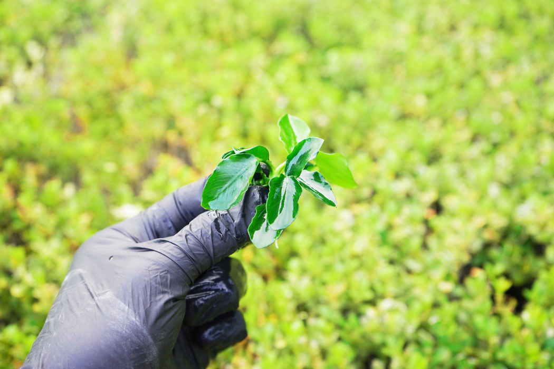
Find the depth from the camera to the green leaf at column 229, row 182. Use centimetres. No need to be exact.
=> 21 cm
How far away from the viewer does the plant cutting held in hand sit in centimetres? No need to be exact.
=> 21 cm
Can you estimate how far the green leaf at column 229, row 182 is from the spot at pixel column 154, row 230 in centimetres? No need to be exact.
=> 10 cm
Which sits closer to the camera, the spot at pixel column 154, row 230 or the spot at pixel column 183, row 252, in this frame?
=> the spot at pixel column 183, row 252
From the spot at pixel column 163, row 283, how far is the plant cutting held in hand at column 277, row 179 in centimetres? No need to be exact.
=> 9 cm
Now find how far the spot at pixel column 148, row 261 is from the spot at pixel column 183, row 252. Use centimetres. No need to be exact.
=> 2 cm
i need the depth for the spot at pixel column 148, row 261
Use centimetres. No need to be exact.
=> 23 cm
